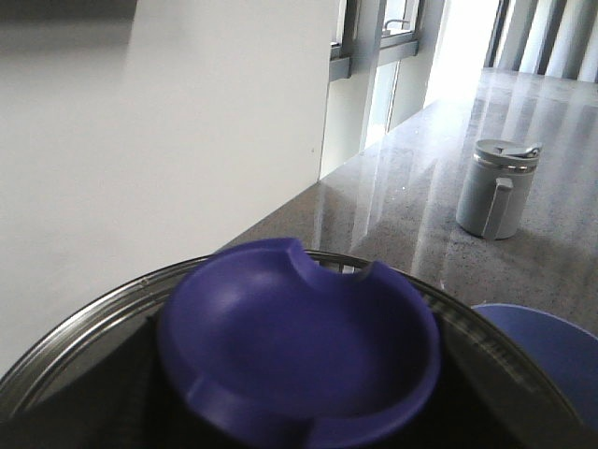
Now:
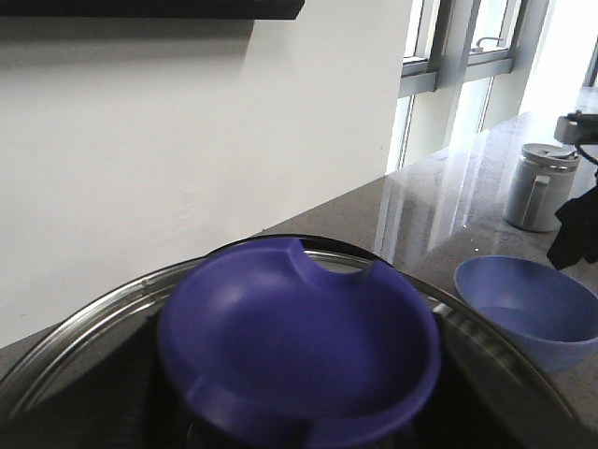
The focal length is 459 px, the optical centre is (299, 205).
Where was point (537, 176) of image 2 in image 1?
[497, 179]
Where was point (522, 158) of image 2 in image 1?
[476, 158]
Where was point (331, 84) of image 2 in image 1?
[252, 80]
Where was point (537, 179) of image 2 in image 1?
[499, 182]
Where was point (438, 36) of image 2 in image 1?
[349, 19]
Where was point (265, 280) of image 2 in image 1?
moved
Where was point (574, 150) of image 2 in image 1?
[534, 147]
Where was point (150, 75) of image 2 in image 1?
out of view
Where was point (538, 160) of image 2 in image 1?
[494, 160]
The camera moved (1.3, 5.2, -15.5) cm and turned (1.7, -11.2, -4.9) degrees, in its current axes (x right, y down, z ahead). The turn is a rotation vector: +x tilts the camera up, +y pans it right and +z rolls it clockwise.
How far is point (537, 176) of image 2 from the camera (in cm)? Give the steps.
Match in image 1: (497, 179)
Lens distortion: small
Without the rotation = (497, 179) rotated by (-1.7, 11.2, 4.9) degrees = (616, 214)
Parallax in x = 616 - 537 = 79 px
Pixels from centre = 616 - 299 = 317 px
Depth = (focal length × move right - pixels from centre × move ahead) / parallax = (459 × 1.3 - 317 × (-15.5)) / 79 = (596.7 - (-4913.5)) / 79 = 5510.2 / 79 = 69.7 cm
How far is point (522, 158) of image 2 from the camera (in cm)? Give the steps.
Match in image 1: (476, 158)
Lens distortion: small
Without the rotation = (476, 158) rotated by (-1.7, 11.2, 4.9) degrees = (592, 189)
Parallax in x = 592 - 522 = 70 px
Pixels from centre = 592 - 299 = 293 px
Depth = (focal length × move right - pixels from centre × move ahead) / parallax = (459 × 1.3 - 293 × (-15.5)) / 70 = (596.7 - (-4541.5)) / 70 = 5138.2 / 70 = 73.4 cm
